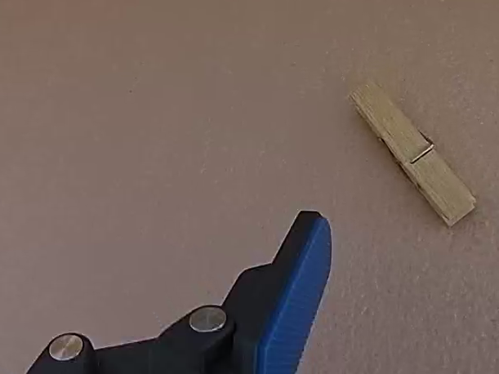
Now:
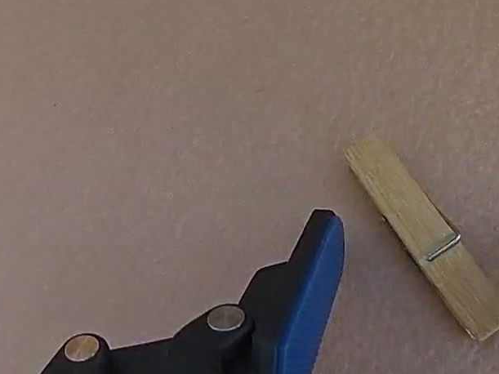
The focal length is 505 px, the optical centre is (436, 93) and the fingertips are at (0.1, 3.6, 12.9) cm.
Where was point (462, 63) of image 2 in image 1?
[436, 35]
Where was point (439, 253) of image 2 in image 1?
[419, 157]
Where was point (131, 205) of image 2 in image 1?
[184, 164]
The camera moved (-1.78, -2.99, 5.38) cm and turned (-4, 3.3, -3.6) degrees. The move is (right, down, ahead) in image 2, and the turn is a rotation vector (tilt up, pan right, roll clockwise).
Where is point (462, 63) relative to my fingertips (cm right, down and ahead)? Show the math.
In image 1: (436, 35)
Lens distortion: small
Without the rotation = (436, 35) rotated by (4, -3.3, 3.6) degrees = (412, -2)
Disparity in y = -2 − 63 = -65 px
Pixels from centre = -2 − 93 = -95 px
Depth = (focal length × move down − pixels from centre × move ahead) ÷ disparity = (505 × (-2.99) − (-95) × 5.38) ÷ (-65) = (-1509.95 − (-511.1)) ÷ (-65) = -998.85 ÷ (-65) = 15.4 cm
Right of the camera = (x − centre x) × depth ÷ focal length = (462 − 436) × 15.4 ÷ 505 = 0.8 cm
Down from the camera = (y − centre y) × depth ÷ focal length = (63 − 93) × 15.4 ÷ 505 = -0.9 cm
From the fingertips = (right, down, depth) − fingertips = (0.8, -0.9, 15.4) − (0.1, 3.6, 12.9) = (0.7, -4.5, 2.5) cm
Between the fingers? no
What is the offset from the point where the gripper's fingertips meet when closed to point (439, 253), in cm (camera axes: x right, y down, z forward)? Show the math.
In image 1: (419, 157)
Lens distortion: small
Without the rotation = (419, 157) rotated by (4, -3.3, 3.6) degrees = (387, 120)
Disparity in y = 120 − 253 = -133 px
Pixels from centre = 120 − 93 = 27 px
Depth = (focal length × move down − pixels from centre × move ahead) ÷ disparity = (505 × (-2.99) − 27 × 5.38) ÷ (-133) = (-1509.95 − 145.26) ÷ (-133) = -1655.21 ÷ (-133) = 12.4 cm
Right of the camera = (x − centre x) × depth ÷ focal length = (439 − 436) × 12.4 ÷ 505 = 0.1 cm
Down from the camera = (y − centre y) × depth ÷ focal length = (253 − 93) × 12.4 ÷ 505 = 3.9 cm
From the fingertips = (right, down, depth) − fingertips = (0.1, 3.9, 12.4) − (0.1, 3.6, 12.9) = (0.0, 0.3, -0.5) cm
Between the fingers? yes
